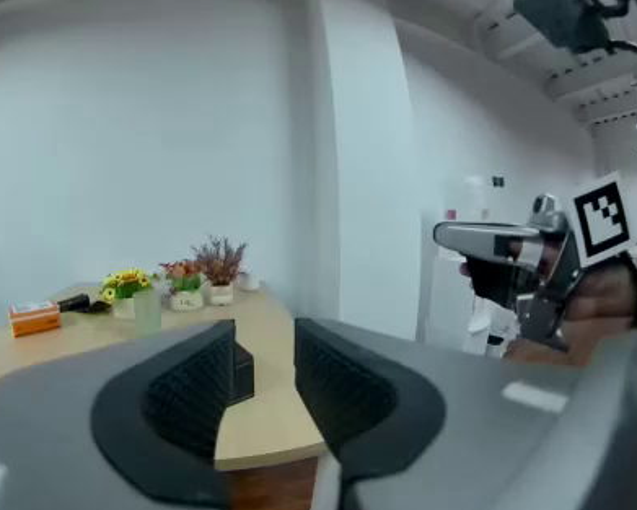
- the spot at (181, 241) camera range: 1121 mm
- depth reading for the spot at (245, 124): 1145 mm
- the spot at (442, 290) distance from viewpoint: 1593 mm
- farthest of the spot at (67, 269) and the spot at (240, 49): the spot at (240, 49)
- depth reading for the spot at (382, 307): 1367 mm
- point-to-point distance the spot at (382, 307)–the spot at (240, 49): 1659 mm
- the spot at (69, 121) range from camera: 743 mm
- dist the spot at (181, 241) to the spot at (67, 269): 655 mm
